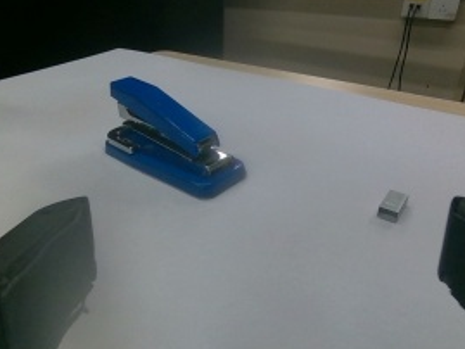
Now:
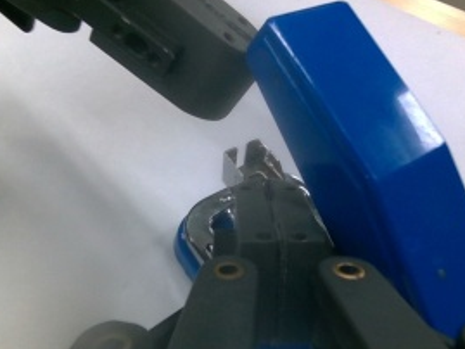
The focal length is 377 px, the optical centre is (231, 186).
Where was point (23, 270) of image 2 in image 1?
[39, 167]
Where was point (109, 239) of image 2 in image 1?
[75, 154]
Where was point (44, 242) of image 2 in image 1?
[45, 160]
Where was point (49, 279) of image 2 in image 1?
[51, 167]
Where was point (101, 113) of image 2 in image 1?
[61, 124]
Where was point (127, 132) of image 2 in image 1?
[76, 127]
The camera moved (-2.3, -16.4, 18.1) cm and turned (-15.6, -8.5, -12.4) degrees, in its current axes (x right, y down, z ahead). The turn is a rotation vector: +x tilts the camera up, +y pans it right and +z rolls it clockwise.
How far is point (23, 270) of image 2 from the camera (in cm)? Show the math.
In image 1: (39, 167)
Lens distortion: small
Corrected for the turn = (39, 167) rotated by (15.6, 8.5, 12.4) degrees = (114, 29)
Parallax in y = 29 - 270 = -241 px
Pixels from centre = 29 - 186 = -157 px
Depth = (focal length × move down - pixels from centre × move ahead) / parallax = (377 × (-16.4) - (-157) × 18.1) / (-241) = (-6182.8 - (-2841.7)) / (-241) = -3341.1 / (-241) = 13.9 cm
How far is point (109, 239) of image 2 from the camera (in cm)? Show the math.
In image 1: (75, 154)
Lens distortion: small
Corrected for the turn = (75, 154) rotated by (15.6, 8.5, 12.4) degrees = (150, 22)
Parallax in y = 22 - 239 = -217 px
Pixels from centre = 22 - 186 = -164 px
Depth = (focal length × move down - pixels from centre × move ahead) / parallax = (377 × (-16.4) - (-164) × 18.1) / (-217) = (-6182.8 - (-2968.4)) / (-217) = -3214.4 / (-217) = 14.8 cm
